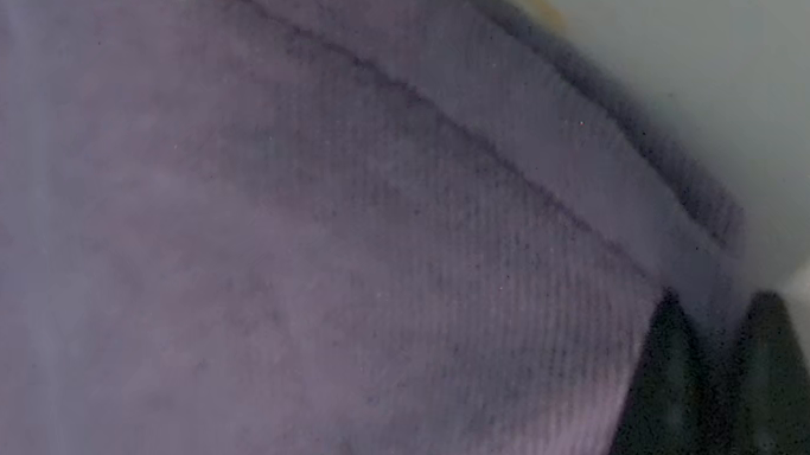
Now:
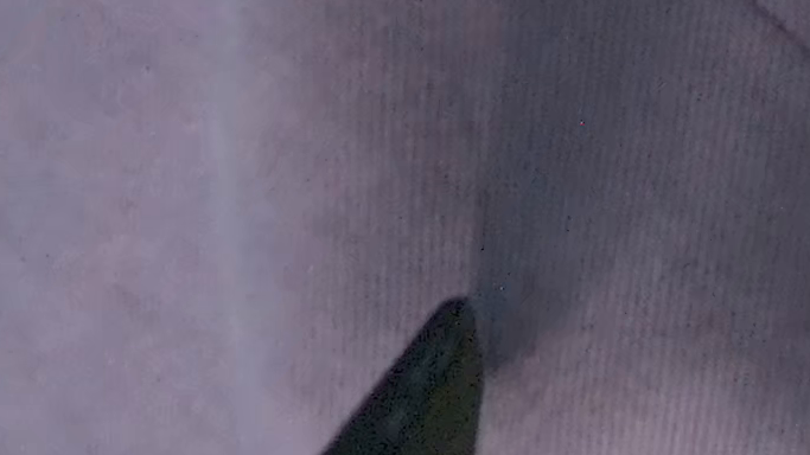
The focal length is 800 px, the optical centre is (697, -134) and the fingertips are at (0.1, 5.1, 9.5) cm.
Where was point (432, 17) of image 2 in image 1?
[223, 223]
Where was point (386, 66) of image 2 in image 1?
[188, 266]
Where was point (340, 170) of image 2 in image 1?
[161, 355]
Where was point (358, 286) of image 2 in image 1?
out of view
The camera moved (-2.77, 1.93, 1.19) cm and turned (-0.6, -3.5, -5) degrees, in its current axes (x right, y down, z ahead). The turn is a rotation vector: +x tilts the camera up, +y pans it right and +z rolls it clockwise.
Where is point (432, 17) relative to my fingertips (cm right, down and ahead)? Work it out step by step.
Same point in image 1: (223, 223)
Lens distortion: small
Without the rotation = (223, 223) rotated by (0.6, 3.5, 5) degrees = (261, 162)
Parallax in x = 261 - 432 = -171 px
Pixels from centre = 261 - 697 = -436 px
Depth = (focal length · move right - pixels from centre · move ahead) / parallax = (800 · (-2.77) - (-436) · 1.19) / (-171) = (-2216 - (-518.84)) / (-171) = -1697.16 / (-171) = 9.9 cm
Right of the camera ≈ -3.3 cm
Down from the camera ≈ 1.7 cm
Offset = (right, down, depth) - fingertips = (-3.3, 1.7, 9.9) - (0.1, 5.1, 9.5) = (-3.4, -3.4, 0.4) cm
Would closing now pinch that exact spot? no
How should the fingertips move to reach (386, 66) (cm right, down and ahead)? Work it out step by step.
Same point in image 1: (188, 266)
Lens distortion: small
Without the rotation = (188, 266) rotated by (0.6, 3.5, 5) degrees = (226, 199)
Parallax in x = 226 - 386 = -160 px
Pixels from centre = 226 - 697 = -471 px
Depth = (focal length · move right - pixels from centre · move ahead) / parallax = (800 · (-2.77) - (-471) · 1.19) / (-160) = (-2216 - (-560.49)) / (-160) = -1655.51 / (-160) = 10.3 cm
Right of the camera ≈ -4.1 cm
Down from the camera ≈ 2.4 cm
Offset = (right, down, depth) - fingertips = (-4.1, 2.4, 10.3) - (0.1, 5.1, 9.5) = (-4.2, -2.7, 0.8) cm
Would closing now pinch that exact spot? no
